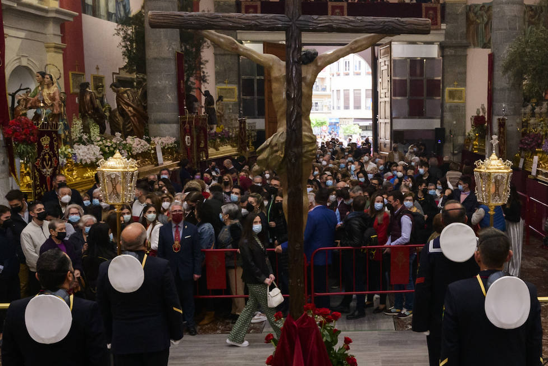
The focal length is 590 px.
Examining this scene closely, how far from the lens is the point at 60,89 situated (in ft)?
45.0

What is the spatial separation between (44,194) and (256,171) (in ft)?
15.0

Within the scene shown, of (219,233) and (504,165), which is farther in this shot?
(219,233)

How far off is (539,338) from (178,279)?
4612 millimetres

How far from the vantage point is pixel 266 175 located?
12828 millimetres

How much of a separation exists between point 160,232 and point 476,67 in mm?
20230

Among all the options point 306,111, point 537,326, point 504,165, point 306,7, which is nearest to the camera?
point 537,326

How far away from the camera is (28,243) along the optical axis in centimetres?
671

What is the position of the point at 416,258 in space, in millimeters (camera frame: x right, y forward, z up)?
(1776, 7337, -934)

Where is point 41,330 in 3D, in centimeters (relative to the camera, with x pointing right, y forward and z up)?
(-125, 323, -79)

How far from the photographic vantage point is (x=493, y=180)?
211 inches

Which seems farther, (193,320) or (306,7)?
(306,7)

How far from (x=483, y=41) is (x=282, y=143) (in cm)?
2059

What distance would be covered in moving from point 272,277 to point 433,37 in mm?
19642

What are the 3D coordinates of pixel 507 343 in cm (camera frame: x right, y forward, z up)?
(127, 322, -87)

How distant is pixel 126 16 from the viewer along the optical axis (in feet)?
61.3

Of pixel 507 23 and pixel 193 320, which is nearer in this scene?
pixel 193 320

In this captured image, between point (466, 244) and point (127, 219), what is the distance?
4.51 meters

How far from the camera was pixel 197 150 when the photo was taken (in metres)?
16.5

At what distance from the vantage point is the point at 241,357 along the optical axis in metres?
6.35

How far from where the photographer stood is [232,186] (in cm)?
1046

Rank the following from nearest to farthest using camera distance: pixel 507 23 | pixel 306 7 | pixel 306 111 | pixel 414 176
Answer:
1. pixel 306 111
2. pixel 414 176
3. pixel 507 23
4. pixel 306 7

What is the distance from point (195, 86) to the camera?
2123 cm
